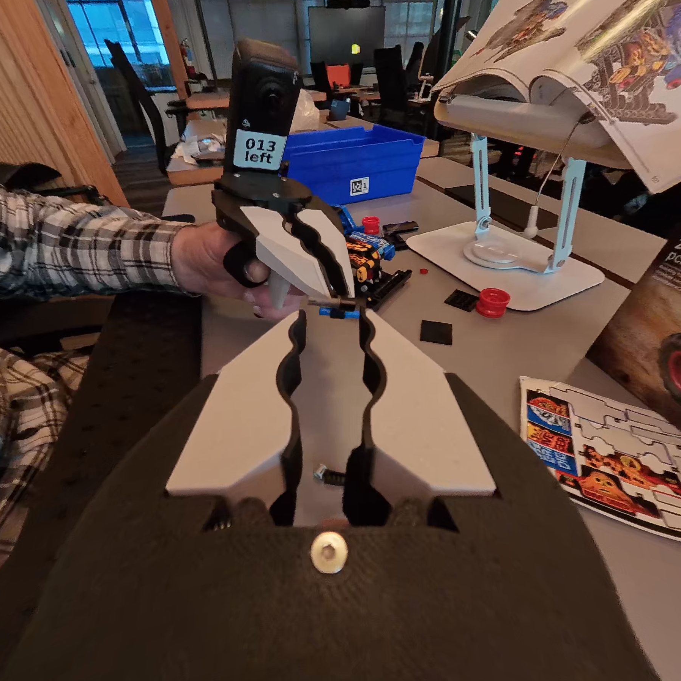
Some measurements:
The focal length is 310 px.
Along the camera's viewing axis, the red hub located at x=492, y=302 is 33 centimeters out.
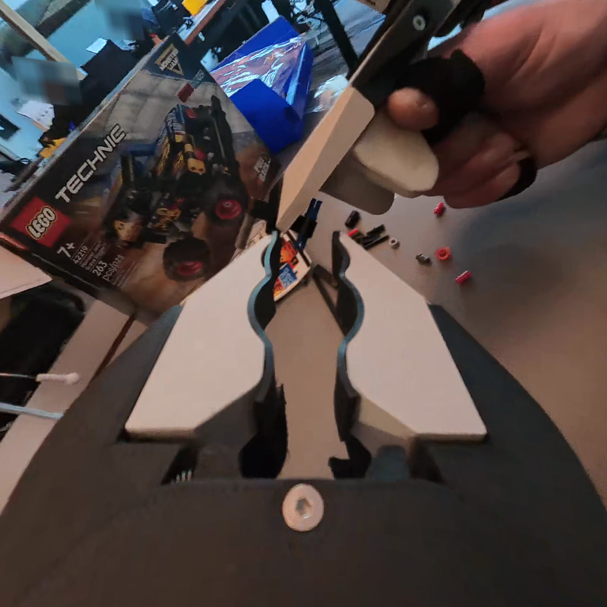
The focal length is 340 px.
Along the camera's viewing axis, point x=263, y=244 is 12 centimeters out.
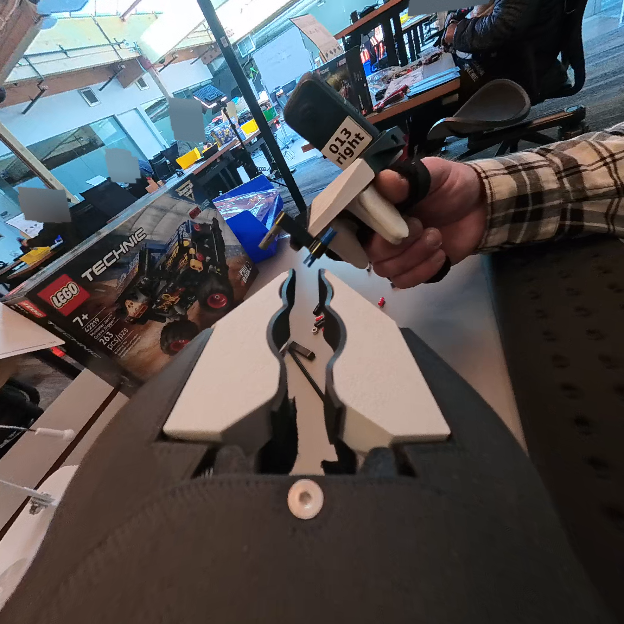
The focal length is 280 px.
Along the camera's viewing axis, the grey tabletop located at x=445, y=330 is 27 centimeters out.
